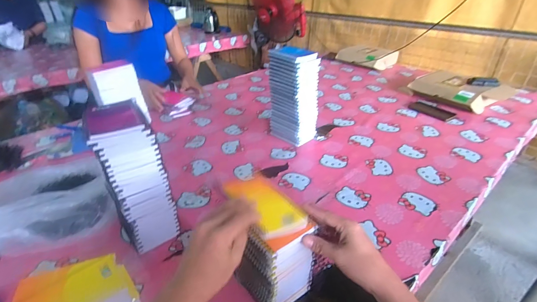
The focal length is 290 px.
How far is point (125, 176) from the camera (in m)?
0.531
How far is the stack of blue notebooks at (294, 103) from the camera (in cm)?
95.5
